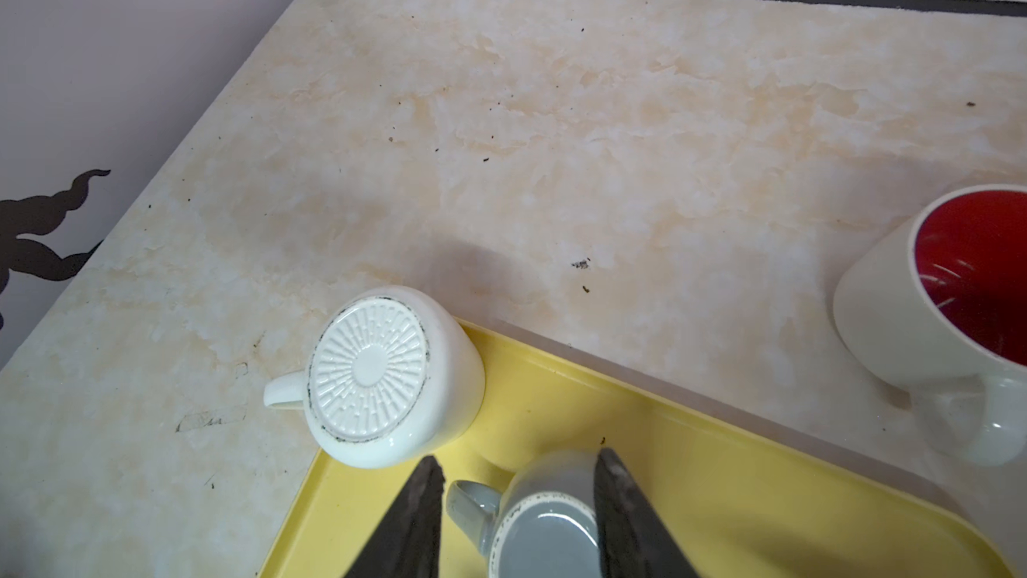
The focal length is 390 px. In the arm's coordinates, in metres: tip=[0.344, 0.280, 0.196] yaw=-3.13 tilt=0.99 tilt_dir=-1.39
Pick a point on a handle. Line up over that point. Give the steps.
Handle: at (470, 501)
Going straight down, the gripper lands at: (565, 480)
Gap right in the image ≈ -0.055 m
Gap up in the image ≈ -0.009 m
Image right, in the arm's axes = (cos(yaw), sin(yaw)) = (cos(-3.13), sin(-3.13)) = (-1.000, -0.012)
Image up, in the arm's axes = (-sin(yaw), cos(yaw)) = (0.012, -1.000)
Move = gap right × image right + gap up × image up = -0.055 × (-1.000, -0.012) + (-0.009) × (0.012, -1.000) = (0.055, 0.010) m
Goal = tip + move = (0.344, 0.280) + (0.055, 0.010) = (0.399, 0.290) m
Distance to move = √(0.055² + 0.010²) = 0.056 m
Lined up already (within 0.02 m)? 0.056 ≥ 0.02, so no
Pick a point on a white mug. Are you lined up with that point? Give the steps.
White mug: at (388, 388)
Going straight down, the gripper lands at: (565, 480)
Gap right in the image ≈ -0.093 m
Gap up in the image ≈ 0.039 m
Image right, in the arm's axes = (cos(yaw), sin(yaw)) = (cos(-3.13), sin(-3.13)) = (-1.000, -0.012)
Image up, in the arm's axes = (-sin(yaw), cos(yaw)) = (0.012, -1.000)
Move = gap right × image right + gap up × image up = -0.093 × (-1.000, -0.012) + 0.039 × (0.012, -1.000) = (0.093, -0.038) m
Goal = tip + move = (0.344, 0.280) + (0.093, -0.038) = (0.437, 0.242) m
Distance to move = √(0.093² + (-0.038)²) = 0.100 m
Lined up (within 0.02 m)? 0.100 ≥ 0.02, so no
